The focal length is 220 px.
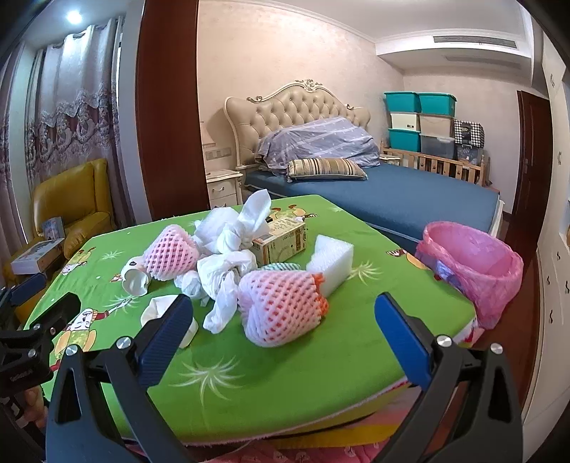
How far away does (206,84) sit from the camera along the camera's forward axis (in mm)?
1654

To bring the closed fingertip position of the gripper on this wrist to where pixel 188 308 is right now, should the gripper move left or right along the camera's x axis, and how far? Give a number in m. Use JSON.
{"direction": "left", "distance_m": 0.051}

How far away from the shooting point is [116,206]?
56.81 inches

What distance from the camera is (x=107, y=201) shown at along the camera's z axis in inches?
50.47

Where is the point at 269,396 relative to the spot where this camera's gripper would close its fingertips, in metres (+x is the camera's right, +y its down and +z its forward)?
(-0.016, 0.115, 0.036)

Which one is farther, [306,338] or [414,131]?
[414,131]

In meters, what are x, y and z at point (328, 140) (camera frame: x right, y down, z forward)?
(0.397, -0.861, 1.853)

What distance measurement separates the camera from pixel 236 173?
5.822 ft

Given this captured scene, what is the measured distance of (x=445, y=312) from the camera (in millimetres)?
222

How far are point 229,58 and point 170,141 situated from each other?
1687 mm

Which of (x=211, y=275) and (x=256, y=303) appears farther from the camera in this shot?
(x=211, y=275)

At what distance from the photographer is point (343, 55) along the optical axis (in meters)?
2.26

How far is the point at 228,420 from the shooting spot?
0.459 feet

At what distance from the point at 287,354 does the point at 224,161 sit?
209.0 centimetres

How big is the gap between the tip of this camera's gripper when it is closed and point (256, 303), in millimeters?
95

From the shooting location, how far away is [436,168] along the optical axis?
8.237ft

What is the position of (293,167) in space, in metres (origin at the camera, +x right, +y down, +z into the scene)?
(0.061, -0.478, 1.515)

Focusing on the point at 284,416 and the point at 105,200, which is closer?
the point at 284,416

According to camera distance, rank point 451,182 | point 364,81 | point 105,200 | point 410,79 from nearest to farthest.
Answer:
1. point 105,200
2. point 451,182
3. point 364,81
4. point 410,79

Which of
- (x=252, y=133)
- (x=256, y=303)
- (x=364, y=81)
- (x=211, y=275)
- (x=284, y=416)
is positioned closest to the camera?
(x=284, y=416)

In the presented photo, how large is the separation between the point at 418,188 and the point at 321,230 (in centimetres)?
115.2

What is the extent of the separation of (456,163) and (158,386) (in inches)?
133.68

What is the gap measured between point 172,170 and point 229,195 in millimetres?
1027

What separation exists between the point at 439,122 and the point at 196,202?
322.2cm

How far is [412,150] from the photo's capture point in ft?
9.15

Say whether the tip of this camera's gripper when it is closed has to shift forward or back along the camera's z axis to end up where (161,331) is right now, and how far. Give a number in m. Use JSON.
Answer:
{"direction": "back", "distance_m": 0.054}

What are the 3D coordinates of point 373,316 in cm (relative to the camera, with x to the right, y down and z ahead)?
(11.0, 10.1, 24.4)
